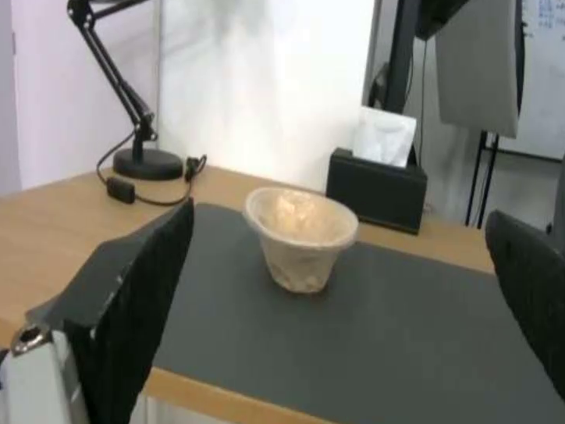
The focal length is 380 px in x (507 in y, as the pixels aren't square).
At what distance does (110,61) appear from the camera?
830 millimetres

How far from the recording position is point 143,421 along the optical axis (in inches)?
44.75

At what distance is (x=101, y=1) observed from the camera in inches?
32.57

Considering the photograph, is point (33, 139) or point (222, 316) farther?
point (33, 139)

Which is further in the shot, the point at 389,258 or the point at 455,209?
the point at 455,209

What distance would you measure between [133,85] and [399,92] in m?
0.693

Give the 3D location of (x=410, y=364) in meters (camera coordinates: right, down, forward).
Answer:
(0.135, 0.121, 0.389)

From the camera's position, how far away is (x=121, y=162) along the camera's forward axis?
2.698 ft

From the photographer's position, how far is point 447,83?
2.013 metres

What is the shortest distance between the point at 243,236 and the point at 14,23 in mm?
879

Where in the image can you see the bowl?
(300,239)

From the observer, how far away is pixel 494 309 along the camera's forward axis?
0.517m

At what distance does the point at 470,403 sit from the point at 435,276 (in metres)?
0.251

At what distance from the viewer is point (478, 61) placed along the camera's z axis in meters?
1.789

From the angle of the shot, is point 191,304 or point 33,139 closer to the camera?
point 191,304

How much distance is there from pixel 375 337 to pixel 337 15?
64.4cm

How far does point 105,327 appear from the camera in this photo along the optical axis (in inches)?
3.27

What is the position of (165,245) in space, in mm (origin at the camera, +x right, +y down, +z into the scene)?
(-33, 7, 112)
